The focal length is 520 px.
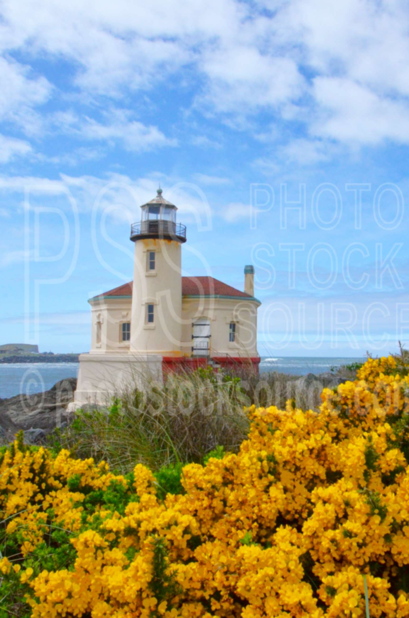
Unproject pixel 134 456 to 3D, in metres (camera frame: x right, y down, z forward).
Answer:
(-0.72, 1.52, 5.30)

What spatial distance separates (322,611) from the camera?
1.76 m

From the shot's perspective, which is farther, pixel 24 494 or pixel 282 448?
pixel 24 494

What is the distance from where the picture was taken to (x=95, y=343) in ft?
75.9

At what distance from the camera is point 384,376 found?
11.4 ft

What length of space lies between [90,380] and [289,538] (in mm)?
15758

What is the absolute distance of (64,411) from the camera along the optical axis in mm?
17612

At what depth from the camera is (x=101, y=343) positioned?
74.1ft

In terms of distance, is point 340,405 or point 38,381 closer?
point 340,405

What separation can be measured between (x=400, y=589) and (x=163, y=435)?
3.62 m

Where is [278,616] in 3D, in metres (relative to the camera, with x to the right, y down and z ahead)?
(0.25, 1.05, 1.73)

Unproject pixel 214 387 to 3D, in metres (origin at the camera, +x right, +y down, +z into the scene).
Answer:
(0.12, 1.00, 6.52)

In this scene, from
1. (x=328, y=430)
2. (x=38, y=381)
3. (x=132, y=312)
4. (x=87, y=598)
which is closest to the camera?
(x=87, y=598)

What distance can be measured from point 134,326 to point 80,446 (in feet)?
49.8

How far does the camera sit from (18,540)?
2.99 m

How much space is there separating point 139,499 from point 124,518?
0.73 metres

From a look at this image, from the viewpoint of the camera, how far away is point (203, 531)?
2402 mm

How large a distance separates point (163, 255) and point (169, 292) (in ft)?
4.98

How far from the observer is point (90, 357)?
18597mm

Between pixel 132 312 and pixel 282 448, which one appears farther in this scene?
pixel 132 312

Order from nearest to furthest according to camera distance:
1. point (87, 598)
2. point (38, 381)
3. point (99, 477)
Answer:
point (87, 598) < point (99, 477) < point (38, 381)

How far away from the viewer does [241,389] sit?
790 cm

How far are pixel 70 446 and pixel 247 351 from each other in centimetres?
1694
